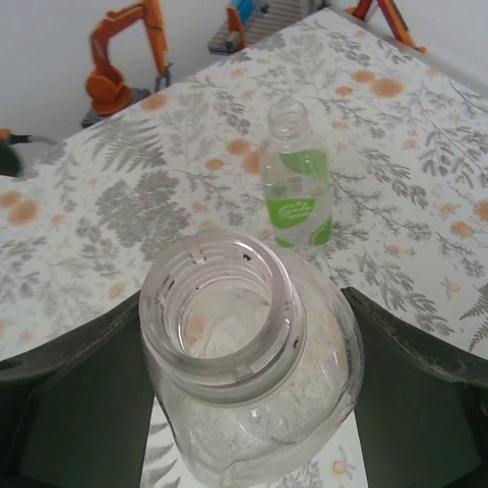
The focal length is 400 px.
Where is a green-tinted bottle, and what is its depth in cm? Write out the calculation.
Pixel: (297, 188)
Endpoints: (261, 177), (329, 167)
Span in pixels = √((329 − 261)² + (177 − 167)²) = 69 px
True span ≈ 5.5 cm
Distance from the camera = focal length × true span ÷ span in pixels = 400 × 5.5 ÷ 69 = 31.9 cm
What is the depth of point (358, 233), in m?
0.409
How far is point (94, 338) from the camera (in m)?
0.092
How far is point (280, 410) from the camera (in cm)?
10.0
